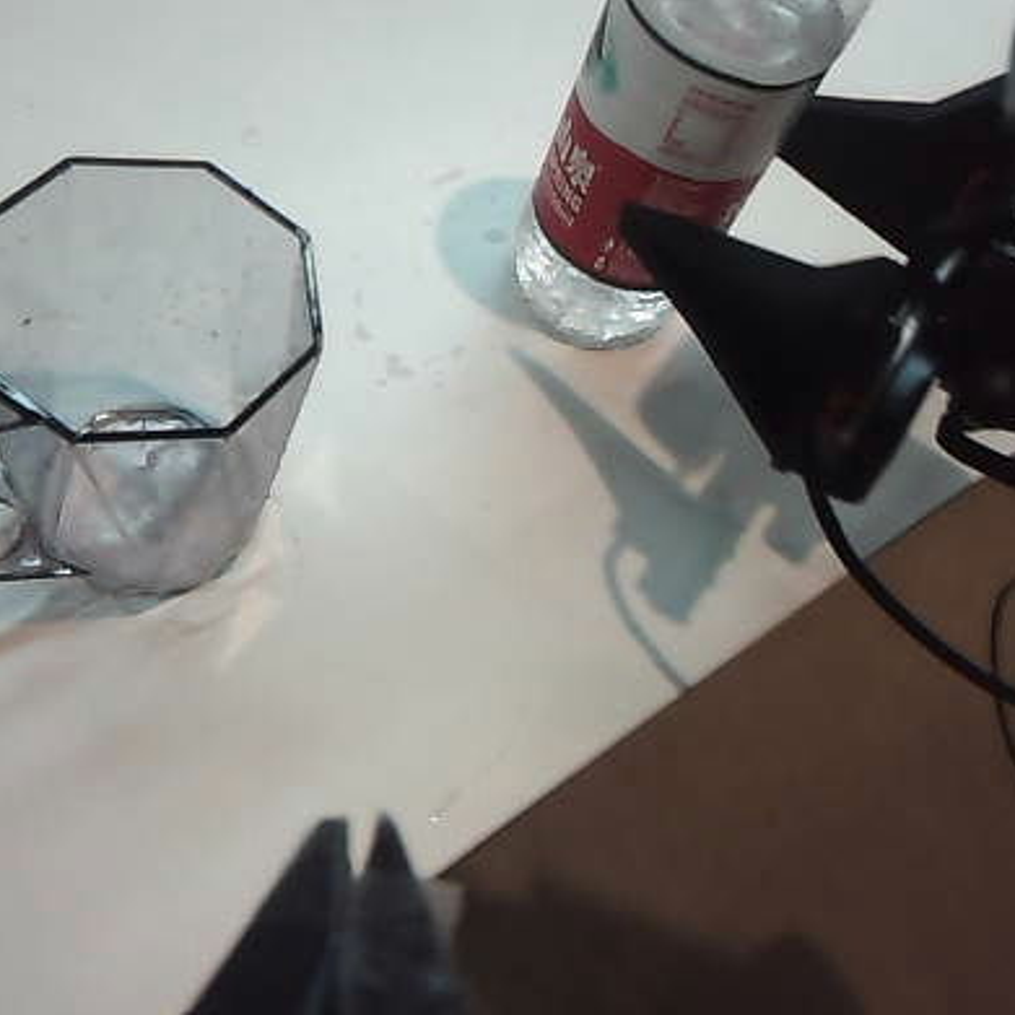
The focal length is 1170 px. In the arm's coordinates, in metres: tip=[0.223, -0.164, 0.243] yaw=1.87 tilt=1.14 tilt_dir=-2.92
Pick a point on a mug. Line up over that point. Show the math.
Mug: at (123, 320)
Going straight down, the gripper lands: below the picture
Error right in the picture ~ -0.062 m
Error up in the picture ~ 0.186 m
Picture right, in the arm's axes = (cos(yaw), sin(yaw)) = (cos(1.87), sin(1.87)) = (-0.295, 0.956)
Picture up, in the arm's axes = (-sin(yaw), cos(yaw)) = (-0.956, -0.295)
Move = error right * picture right + error up * picture up = -0.062 * (-0.295, 0.956) + 0.186 * (-0.956, -0.295) = (-0.160, -0.114) m
New position = tip + move = (0.223, -0.164) + (-0.160, -0.114) = (0.063, -0.278) m
Distance to move = sqrt((-0.160)**2 + (-0.114)**2) = 0.196 m
Already lined up (within 0.02 m)? 0.196 >= 0.02, so no
